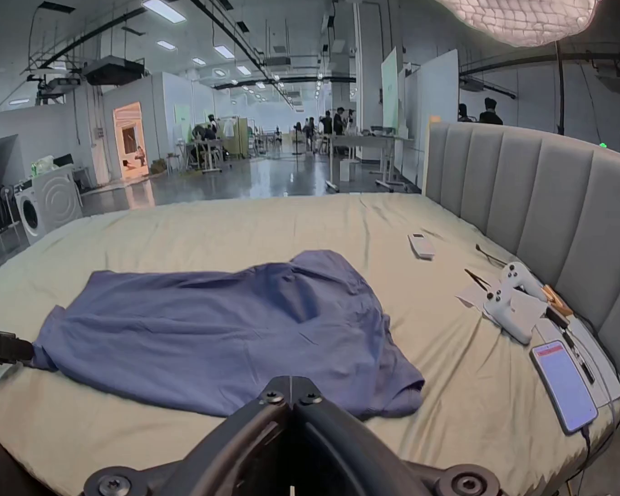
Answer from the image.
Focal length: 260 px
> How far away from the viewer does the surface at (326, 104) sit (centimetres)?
~661.7 centimetres
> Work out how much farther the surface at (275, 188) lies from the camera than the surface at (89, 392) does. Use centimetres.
~345.5 centimetres
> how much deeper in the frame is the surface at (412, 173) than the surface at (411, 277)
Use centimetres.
~316.6 centimetres
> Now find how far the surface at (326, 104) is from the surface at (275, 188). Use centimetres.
~445.4 centimetres
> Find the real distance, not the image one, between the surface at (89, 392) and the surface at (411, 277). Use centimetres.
~60.4 centimetres
